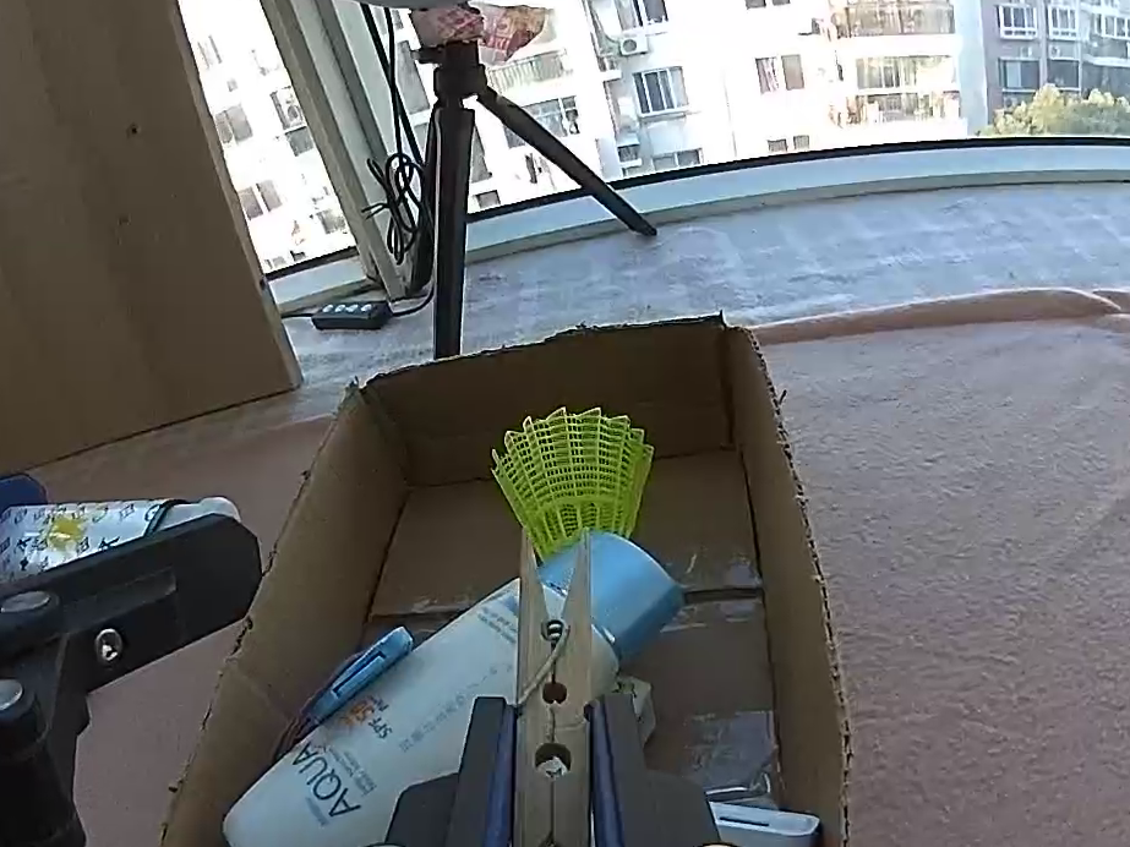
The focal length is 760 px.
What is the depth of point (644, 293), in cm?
45.2
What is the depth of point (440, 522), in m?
0.329
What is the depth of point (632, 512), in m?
0.266
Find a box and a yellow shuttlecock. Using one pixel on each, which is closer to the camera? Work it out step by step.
Box: at (399, 529), depth ~ 33.2 cm
Yellow shuttlecock: at (569, 474), depth ~ 25.7 cm
Comparison: 25.7 < 33.2
Closer: yellow shuttlecock
